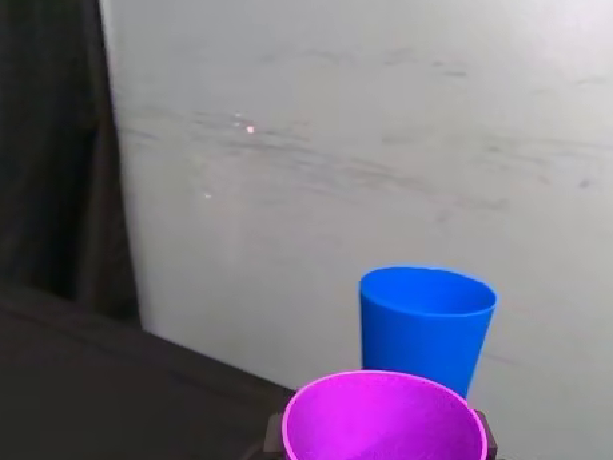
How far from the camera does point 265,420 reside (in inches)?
16.41

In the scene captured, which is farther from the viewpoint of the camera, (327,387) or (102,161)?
(102,161)

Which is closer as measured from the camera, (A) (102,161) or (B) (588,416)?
(B) (588,416)

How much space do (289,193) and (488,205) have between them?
283mm

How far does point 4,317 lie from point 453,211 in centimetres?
50.7

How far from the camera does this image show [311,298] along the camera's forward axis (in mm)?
774

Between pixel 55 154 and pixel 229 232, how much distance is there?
11.30 inches

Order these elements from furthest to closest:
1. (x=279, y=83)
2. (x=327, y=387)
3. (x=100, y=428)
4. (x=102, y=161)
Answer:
(x=102, y=161), (x=279, y=83), (x=100, y=428), (x=327, y=387)

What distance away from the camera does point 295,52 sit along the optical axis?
0.702 m

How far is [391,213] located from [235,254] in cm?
28.7

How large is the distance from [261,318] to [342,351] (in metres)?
0.151

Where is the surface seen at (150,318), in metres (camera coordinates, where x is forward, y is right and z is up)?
(1.002, -0.293, -0.168)

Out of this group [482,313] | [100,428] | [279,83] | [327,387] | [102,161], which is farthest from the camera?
[102,161]

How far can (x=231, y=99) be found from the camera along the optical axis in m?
0.779

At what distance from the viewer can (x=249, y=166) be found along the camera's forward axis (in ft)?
2.585

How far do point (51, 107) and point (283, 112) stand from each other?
0.357 meters

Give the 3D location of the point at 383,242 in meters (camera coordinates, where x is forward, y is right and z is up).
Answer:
(0.685, 0.102, -0.017)

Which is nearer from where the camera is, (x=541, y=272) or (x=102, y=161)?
(x=541, y=272)

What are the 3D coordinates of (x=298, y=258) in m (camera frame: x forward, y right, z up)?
(0.771, -0.011, -0.043)

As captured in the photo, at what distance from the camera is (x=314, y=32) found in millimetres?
681

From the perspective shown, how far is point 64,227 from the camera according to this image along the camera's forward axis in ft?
2.850

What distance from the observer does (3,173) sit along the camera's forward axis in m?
0.765

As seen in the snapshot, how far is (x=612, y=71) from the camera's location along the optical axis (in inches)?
19.77
